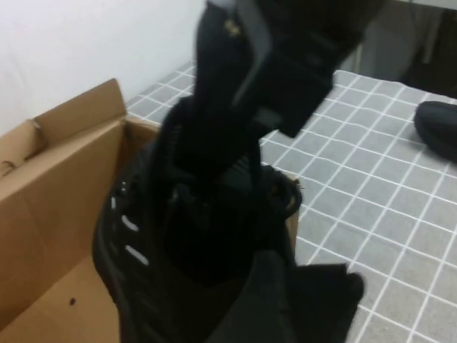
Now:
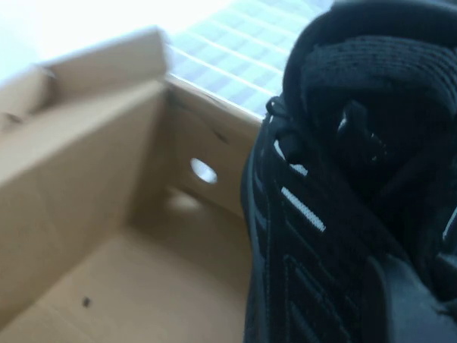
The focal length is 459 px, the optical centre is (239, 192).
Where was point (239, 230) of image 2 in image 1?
hidden
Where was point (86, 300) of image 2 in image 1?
[72, 300]
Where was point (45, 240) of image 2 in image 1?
[35, 251]
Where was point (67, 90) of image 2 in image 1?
[54, 139]
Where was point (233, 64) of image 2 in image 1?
hidden
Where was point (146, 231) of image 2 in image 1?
hidden
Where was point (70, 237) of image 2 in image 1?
[56, 248]
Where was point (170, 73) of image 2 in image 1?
[128, 113]
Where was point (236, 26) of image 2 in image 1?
hidden
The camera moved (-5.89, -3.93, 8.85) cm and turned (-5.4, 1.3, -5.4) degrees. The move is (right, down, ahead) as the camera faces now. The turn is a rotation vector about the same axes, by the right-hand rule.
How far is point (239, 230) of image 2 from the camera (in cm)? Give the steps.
Same point in image 1: hidden, so can't triangulate
Depth ~ 41.6 cm
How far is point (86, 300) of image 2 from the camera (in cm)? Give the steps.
Same point in image 1: (72, 300)
Lens distortion: small
Without the rotation = (72, 300) rotated by (5.4, -1.3, 5.4) degrees = (56, 240)
Disparity in y = 240 - 300 = -60 px
Pixels from centre = 240 - 192 = 48 px
Depth = (focal length * move down - pixels from centre * move ahead) / disparity = (459 * (-3.93) - 48 * 8.85) / (-60) = (-1803.87 - 424.8) / (-60) = -2228.67 / (-60) = 37.1 cm
